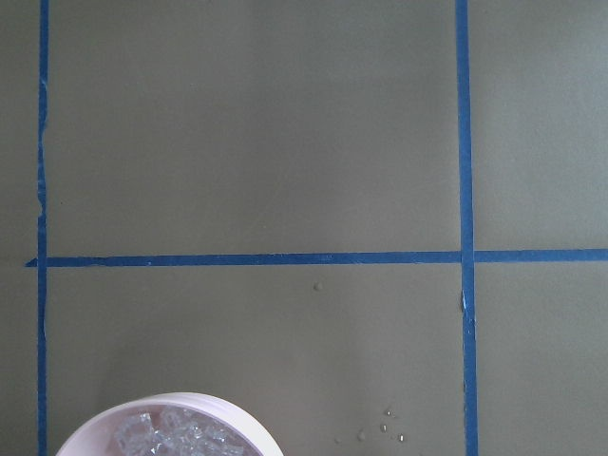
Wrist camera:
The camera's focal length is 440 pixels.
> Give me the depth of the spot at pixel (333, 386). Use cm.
39.0 cm
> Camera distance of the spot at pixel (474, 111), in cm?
37.9 cm
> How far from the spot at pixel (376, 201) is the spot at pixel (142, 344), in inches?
10.1 in
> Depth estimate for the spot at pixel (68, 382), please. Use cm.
42.7 cm
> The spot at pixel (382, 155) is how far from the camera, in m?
0.389 m
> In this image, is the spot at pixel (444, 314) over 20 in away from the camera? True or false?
false
